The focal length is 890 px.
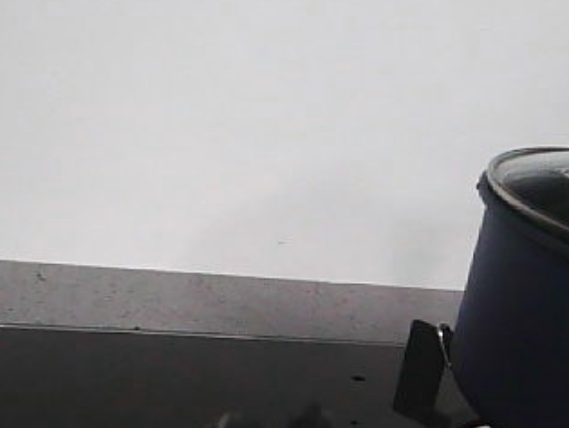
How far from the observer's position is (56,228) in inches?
21.75

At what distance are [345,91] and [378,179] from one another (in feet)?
0.214

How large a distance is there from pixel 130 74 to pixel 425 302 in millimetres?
248

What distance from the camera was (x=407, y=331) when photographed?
0.557m

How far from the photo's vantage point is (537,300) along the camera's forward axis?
31.0 centimetres

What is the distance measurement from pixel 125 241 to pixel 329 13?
0.191 m

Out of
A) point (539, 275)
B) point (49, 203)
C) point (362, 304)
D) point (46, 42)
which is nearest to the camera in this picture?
point (539, 275)

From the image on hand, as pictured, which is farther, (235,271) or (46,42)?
(235,271)

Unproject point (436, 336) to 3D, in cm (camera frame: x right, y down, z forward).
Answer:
(7.0, 5.7, 41.3)

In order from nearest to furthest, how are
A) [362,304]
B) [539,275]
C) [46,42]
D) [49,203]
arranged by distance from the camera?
1. [539,275]
2. [46,42]
3. [49,203]
4. [362,304]

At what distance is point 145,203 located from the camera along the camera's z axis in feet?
1.833

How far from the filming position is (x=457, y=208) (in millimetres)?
608

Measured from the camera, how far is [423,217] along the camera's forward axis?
23.78 inches

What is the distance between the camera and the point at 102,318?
50.3cm

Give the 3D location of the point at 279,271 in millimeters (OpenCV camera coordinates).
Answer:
(-4, 39, 596)

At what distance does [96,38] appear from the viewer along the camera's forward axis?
51.5cm

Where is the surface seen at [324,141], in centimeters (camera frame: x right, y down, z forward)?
(2.5, -4.6, 56.8)

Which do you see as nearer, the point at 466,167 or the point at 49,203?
the point at 49,203

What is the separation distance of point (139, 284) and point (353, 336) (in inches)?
5.36

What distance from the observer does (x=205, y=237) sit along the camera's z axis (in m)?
0.576

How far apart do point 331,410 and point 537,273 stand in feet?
0.576

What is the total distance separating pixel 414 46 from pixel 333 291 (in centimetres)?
16.8

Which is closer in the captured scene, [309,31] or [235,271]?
[309,31]
